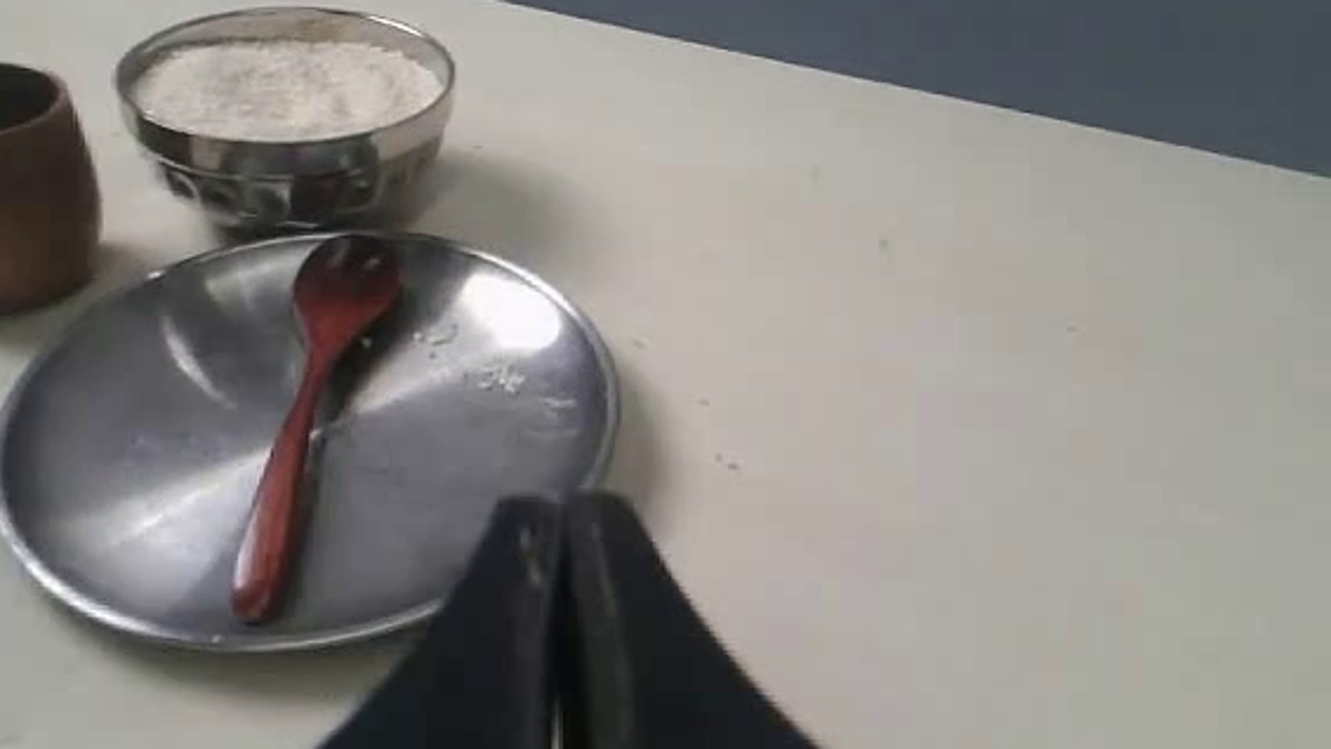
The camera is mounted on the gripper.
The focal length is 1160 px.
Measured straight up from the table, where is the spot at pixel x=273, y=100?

It's 5.8 centimetres up.

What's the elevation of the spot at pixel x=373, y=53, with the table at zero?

Its height is 5.4 centimetres.

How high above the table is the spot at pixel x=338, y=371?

Its height is 0.0 centimetres.

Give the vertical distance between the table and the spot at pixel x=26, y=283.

Its height is 2.0 centimetres.

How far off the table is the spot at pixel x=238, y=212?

It's 3.1 centimetres up.

